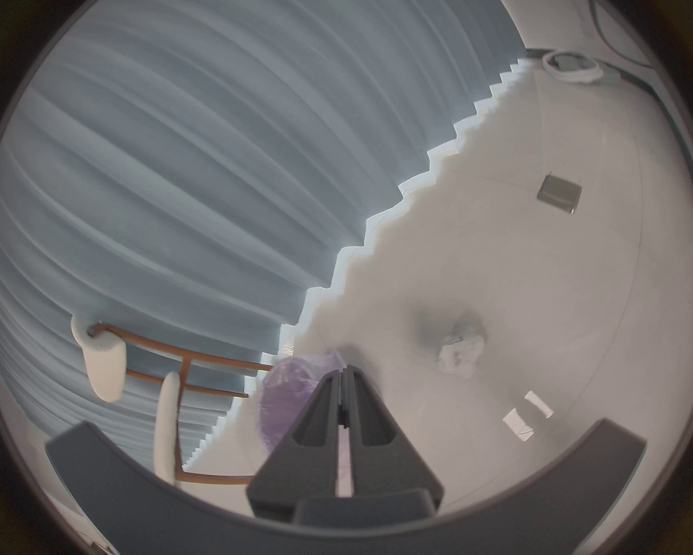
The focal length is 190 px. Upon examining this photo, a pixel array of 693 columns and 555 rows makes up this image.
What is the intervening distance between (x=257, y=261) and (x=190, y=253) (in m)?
0.219

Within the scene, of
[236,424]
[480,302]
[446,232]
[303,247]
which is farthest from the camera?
[236,424]

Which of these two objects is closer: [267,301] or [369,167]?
[369,167]

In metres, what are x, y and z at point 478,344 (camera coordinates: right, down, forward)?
(0.276, 0.138, 0.326)

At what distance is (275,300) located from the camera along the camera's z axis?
0.677m

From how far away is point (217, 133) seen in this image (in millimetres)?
341

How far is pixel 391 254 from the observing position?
2.049 ft

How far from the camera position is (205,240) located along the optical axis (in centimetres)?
47.7

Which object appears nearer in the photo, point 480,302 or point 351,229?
point 480,302

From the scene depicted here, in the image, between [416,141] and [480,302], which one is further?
[416,141]

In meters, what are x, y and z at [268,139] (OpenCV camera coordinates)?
(-0.204, -0.365, 0.403)

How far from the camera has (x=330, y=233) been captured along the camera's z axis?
695 mm

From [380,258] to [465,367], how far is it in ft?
1.406

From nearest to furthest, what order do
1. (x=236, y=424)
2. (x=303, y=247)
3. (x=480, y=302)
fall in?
(x=480, y=302) → (x=303, y=247) → (x=236, y=424)

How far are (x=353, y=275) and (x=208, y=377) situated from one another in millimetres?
825

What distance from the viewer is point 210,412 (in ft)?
2.476

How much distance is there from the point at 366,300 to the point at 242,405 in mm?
902

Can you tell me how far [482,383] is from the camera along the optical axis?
30.5 centimetres

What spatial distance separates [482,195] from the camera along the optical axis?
0.469 metres

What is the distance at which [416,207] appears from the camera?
62.7 cm

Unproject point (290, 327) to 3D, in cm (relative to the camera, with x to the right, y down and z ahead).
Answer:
(-24.4, 21.6, 79.3)

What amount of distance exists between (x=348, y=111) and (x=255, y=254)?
1.732 ft

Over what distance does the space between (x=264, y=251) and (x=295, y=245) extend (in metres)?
0.105
